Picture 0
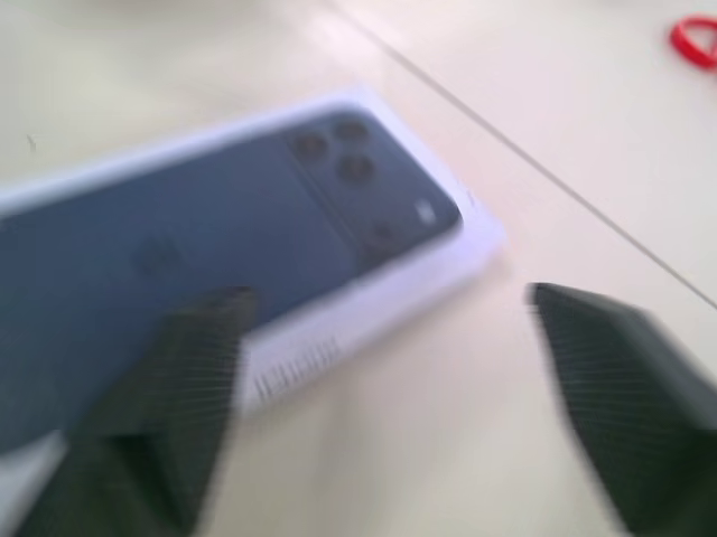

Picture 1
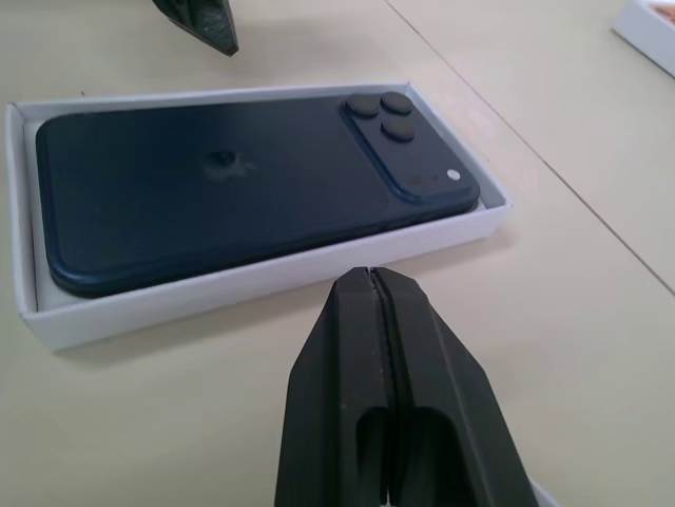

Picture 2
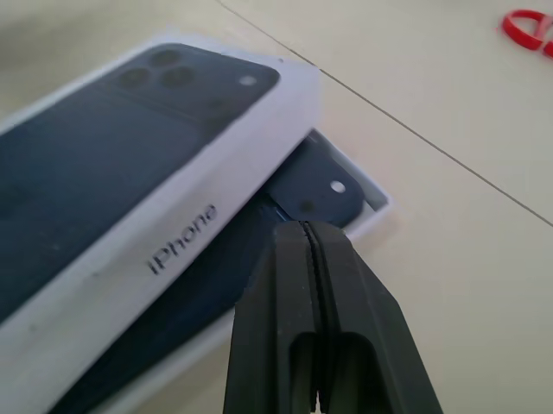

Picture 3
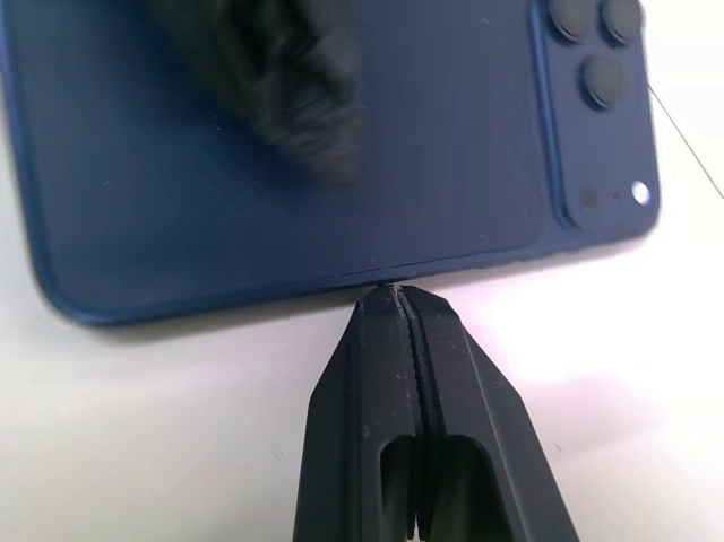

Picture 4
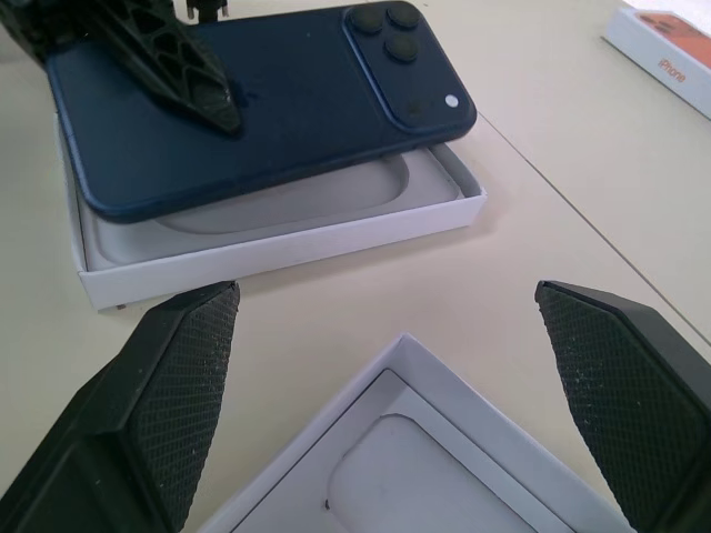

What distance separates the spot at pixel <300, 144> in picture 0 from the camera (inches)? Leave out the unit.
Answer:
6.6
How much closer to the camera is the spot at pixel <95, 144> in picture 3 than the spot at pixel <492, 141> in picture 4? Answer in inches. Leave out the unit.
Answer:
8.4
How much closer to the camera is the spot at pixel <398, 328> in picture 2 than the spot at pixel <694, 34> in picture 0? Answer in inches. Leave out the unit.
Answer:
10.9
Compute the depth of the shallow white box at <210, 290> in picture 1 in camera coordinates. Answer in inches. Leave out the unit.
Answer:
5.4
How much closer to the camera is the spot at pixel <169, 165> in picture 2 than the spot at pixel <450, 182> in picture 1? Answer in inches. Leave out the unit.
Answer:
2.7
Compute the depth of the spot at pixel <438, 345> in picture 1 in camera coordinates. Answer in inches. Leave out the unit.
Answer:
2.6
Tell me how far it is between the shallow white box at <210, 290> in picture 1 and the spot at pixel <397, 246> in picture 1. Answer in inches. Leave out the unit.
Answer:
3.0
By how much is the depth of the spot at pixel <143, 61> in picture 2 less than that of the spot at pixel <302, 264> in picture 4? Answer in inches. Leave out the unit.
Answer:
1.3
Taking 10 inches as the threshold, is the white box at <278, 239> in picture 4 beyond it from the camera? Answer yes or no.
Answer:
no
